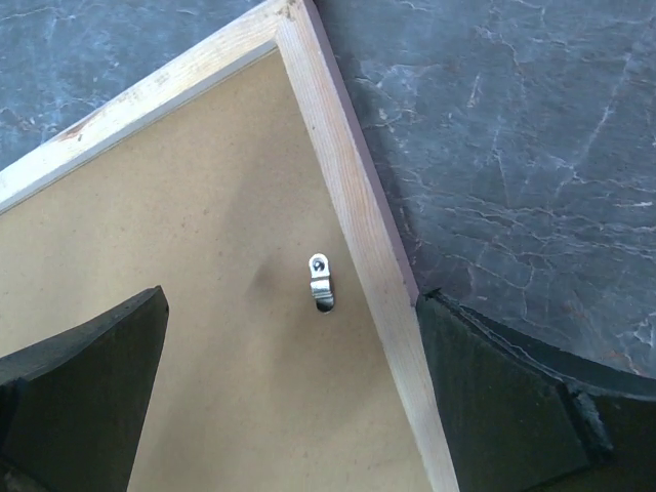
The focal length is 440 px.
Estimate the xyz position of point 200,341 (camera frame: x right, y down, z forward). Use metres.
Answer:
(-0.061, 0.045, 0.206)

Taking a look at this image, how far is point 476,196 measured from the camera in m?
0.166

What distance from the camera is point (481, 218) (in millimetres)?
166

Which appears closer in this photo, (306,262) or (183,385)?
(306,262)

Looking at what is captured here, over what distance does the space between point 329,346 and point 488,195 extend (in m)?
0.086

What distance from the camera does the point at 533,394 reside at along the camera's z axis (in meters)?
0.080

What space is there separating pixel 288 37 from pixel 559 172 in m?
0.113

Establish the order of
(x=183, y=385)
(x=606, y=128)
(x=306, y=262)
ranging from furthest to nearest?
(x=183, y=385) → (x=306, y=262) → (x=606, y=128)

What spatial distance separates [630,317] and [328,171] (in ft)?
0.376

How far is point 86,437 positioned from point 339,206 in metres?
0.115

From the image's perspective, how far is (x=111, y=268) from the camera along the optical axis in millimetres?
219

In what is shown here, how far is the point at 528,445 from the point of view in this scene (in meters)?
0.082

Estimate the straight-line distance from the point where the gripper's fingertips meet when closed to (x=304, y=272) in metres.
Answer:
0.038

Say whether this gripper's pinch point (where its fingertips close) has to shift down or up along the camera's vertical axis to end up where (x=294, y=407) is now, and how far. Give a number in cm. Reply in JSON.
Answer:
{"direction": "down", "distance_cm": 5.3}

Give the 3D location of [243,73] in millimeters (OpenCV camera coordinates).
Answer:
(-37, -75, 190)

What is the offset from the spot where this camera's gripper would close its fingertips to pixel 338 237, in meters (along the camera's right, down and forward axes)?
(0.017, -0.021, 0.032)

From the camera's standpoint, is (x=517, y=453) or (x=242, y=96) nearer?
(x=517, y=453)

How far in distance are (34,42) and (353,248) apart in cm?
21.5

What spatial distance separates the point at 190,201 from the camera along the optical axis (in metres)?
0.205

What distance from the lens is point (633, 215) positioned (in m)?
0.151

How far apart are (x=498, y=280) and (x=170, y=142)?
15.5 centimetres

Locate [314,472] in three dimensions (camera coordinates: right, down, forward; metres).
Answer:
(-0.006, 0.098, 0.191)

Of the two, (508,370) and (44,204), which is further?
(44,204)

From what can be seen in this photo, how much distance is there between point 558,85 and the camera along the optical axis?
15.6cm

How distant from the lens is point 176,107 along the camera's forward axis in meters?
0.203

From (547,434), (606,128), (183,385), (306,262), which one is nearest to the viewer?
(547,434)

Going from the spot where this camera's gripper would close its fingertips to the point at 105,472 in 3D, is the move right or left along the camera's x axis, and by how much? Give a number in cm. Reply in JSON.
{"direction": "left", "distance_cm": 3.9}
